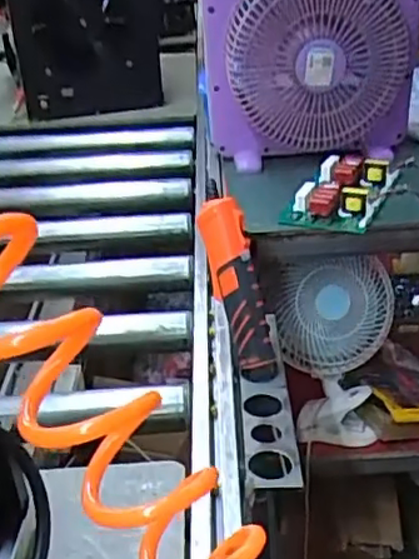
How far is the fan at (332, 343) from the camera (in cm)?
115.9
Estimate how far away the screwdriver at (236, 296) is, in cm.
76.4
